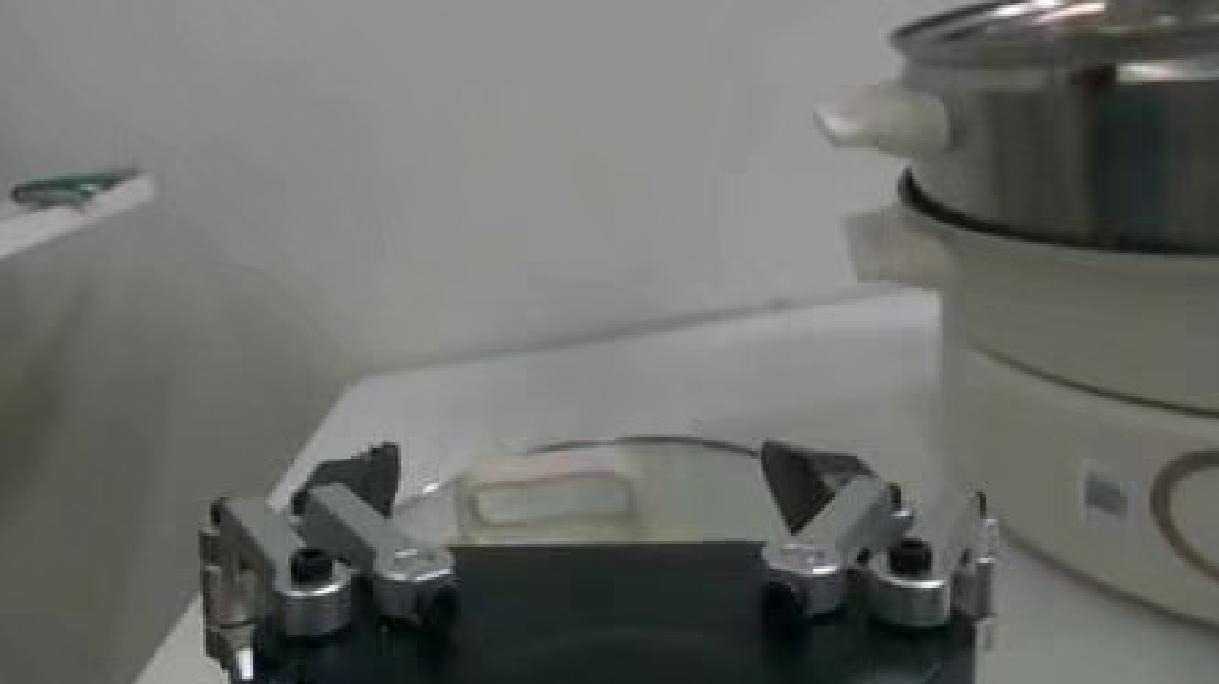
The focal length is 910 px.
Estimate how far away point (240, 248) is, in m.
0.760
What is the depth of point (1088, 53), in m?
0.288
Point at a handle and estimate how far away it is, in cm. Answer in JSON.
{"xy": [890, 116], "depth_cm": 37.2}
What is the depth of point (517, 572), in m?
0.172
